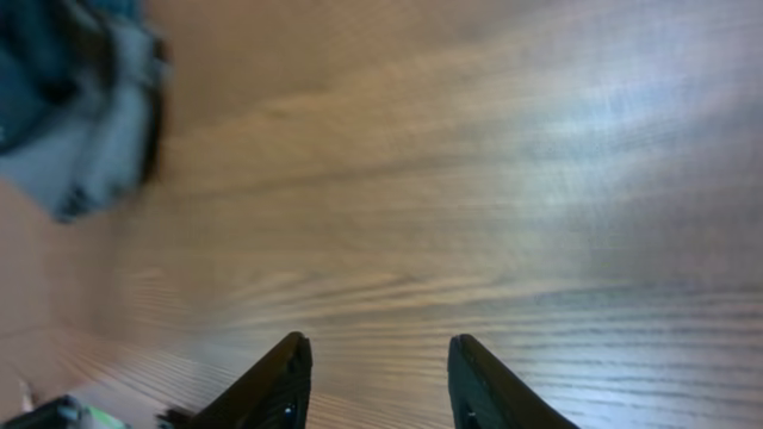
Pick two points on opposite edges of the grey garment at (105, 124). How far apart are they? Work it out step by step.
Actual span: about 22.4 cm
Edge pixels: (43, 206), (155, 59)
Span in the image = sqrt((155 - 43)^2 + (206 - 59)^2) = 185 px
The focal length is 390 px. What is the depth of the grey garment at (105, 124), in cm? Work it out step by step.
Depth = focal length * actual span / span in the image = 390 * 22.4 / 185 = 47.2 cm
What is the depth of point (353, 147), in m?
0.322
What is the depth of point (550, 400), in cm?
25.9
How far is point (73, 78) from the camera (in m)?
0.386
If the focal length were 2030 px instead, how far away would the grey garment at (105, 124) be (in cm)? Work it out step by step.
Depth = focal length * actual span / span in the image = 2030 * 22.4 / 185 = 245.8 cm
